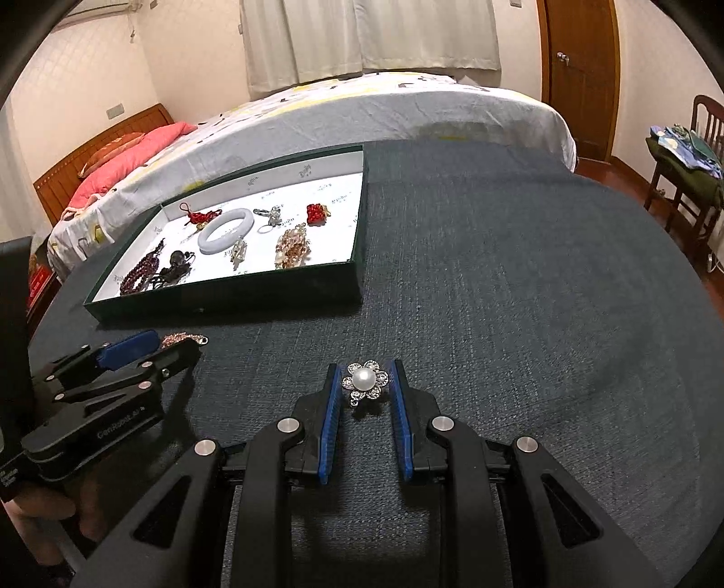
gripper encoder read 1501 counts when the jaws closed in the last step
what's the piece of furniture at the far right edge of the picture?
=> It's a dark wooden chair with some cloth or clothes on the seat.
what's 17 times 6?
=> 17 times 6 is 102.
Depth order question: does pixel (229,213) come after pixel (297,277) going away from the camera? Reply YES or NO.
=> YES
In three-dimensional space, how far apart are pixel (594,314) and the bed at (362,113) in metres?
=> 0.48
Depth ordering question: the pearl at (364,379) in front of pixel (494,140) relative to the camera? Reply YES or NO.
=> YES
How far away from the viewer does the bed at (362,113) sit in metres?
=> 0.42
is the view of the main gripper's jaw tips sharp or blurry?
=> The jaw tips look reasonably sharp.
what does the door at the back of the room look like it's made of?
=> It looks like it's made of brown wood.
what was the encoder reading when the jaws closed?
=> 1501 counts
